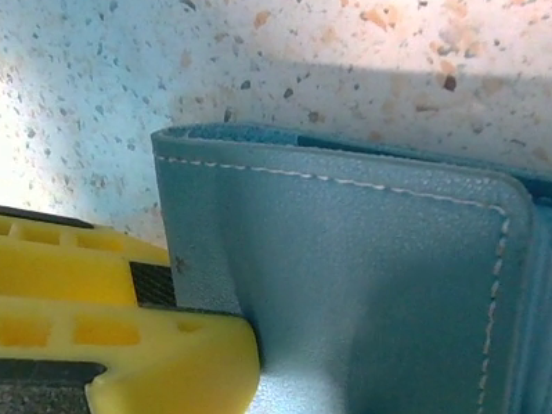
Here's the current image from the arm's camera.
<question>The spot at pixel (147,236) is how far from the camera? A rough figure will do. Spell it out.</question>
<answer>One hundred forty-two millimetres</answer>
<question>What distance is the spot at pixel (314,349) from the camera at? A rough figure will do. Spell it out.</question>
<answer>Ninety-three millimetres</answer>
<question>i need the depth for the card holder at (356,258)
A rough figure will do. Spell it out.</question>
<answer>Eighty-one millimetres</answer>
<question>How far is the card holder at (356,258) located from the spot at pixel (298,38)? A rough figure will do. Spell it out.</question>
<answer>Forty millimetres</answer>
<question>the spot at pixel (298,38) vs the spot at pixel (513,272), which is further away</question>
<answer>The spot at pixel (298,38)</answer>
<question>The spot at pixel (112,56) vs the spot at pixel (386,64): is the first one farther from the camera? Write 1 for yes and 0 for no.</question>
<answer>1</answer>
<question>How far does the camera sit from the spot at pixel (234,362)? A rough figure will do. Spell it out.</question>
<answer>Ninety-three millimetres</answer>
